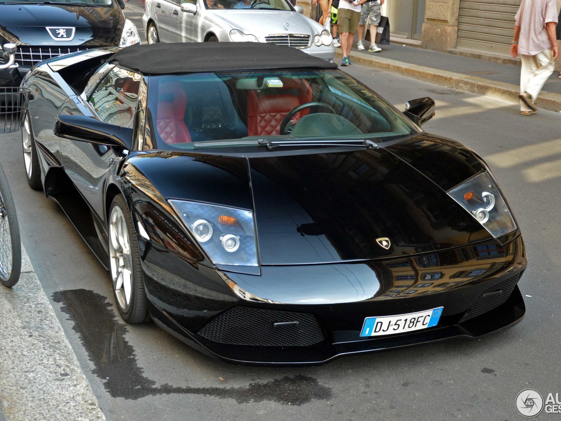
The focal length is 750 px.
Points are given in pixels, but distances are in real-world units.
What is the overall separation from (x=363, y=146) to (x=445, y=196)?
58 centimetres

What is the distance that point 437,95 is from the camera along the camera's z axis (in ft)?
36.4

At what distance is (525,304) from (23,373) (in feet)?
8.50

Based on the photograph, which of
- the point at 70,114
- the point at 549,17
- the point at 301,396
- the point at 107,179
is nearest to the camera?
the point at 301,396

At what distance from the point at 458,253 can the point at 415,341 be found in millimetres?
438

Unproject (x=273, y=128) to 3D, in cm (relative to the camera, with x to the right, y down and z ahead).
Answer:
(-4, -46, 424)

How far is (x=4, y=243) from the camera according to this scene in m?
4.09

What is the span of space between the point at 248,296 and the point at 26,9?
23.3 feet

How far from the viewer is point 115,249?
155 inches

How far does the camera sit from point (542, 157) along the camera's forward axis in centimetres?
744

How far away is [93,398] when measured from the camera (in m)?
3.07

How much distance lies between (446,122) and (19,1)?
5.40 m

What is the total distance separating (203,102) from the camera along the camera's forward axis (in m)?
4.14

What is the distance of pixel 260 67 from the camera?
4.46m

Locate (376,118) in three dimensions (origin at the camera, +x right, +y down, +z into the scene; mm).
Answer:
(557, -531, 4382)

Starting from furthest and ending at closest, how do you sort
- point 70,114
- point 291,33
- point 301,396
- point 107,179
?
point 291,33 → point 70,114 → point 107,179 → point 301,396

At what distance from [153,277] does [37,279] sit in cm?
118

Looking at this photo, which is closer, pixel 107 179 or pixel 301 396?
pixel 301 396

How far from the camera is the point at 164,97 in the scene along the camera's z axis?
4.09 metres

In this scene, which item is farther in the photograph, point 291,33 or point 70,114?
point 291,33

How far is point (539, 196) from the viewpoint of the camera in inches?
244

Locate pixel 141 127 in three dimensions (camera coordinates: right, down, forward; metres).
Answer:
(-0.73, -0.44, 3.97)
